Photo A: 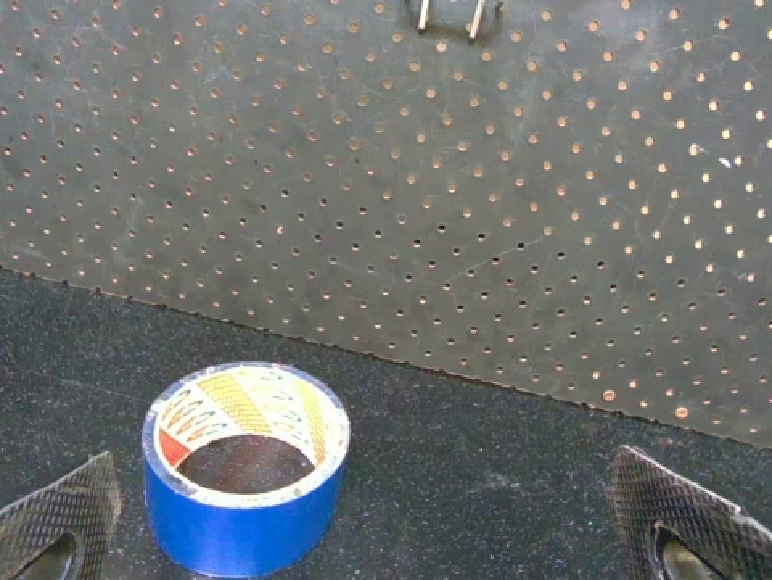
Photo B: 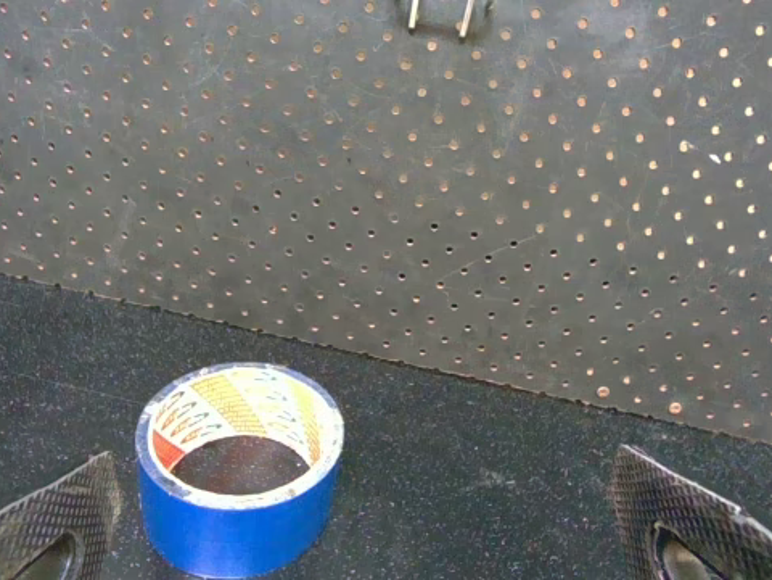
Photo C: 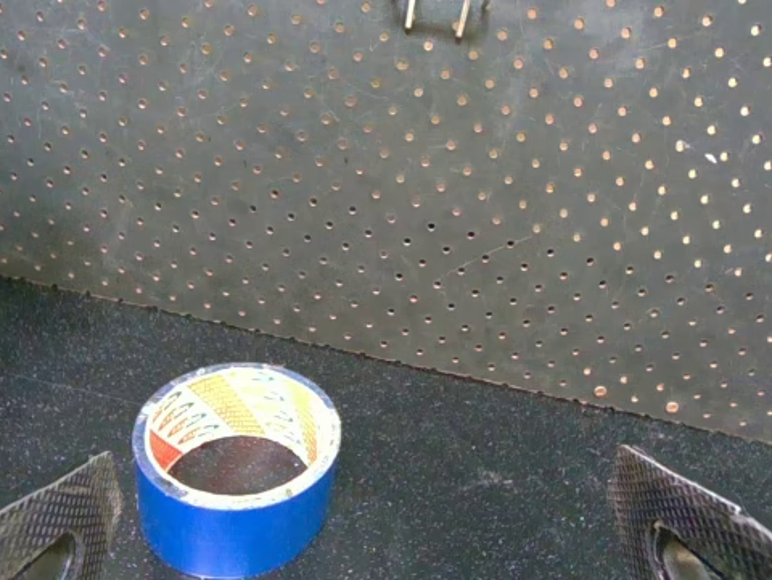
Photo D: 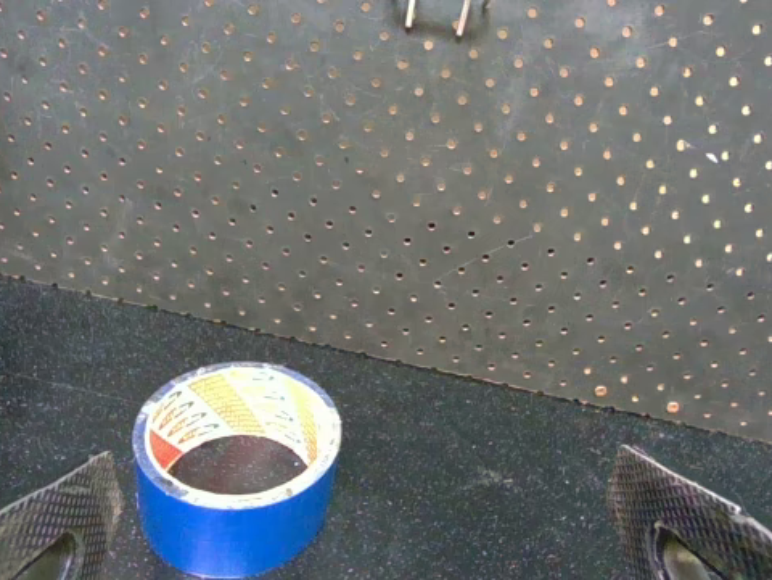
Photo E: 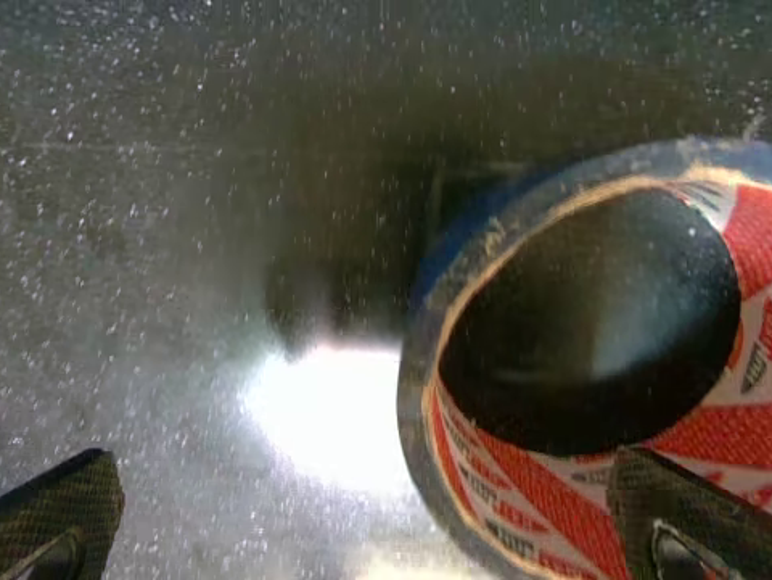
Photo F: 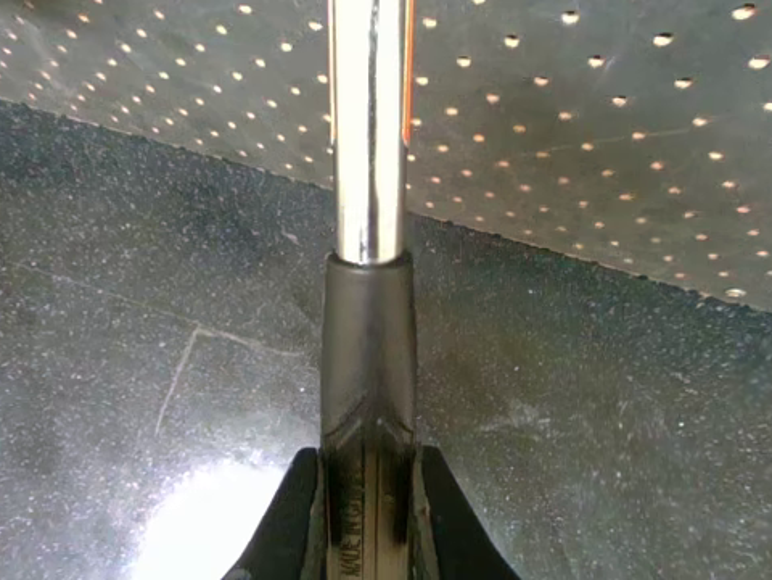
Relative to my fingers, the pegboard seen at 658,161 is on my right.
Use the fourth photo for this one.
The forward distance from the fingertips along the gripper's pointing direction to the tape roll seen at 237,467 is 12.8 centimeters.
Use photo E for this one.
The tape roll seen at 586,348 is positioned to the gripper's right.
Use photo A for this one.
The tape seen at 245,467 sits 20.0 centimeters from the gripper's fingertips.
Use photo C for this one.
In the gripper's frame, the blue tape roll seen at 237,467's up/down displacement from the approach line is 13.9 centimeters down.
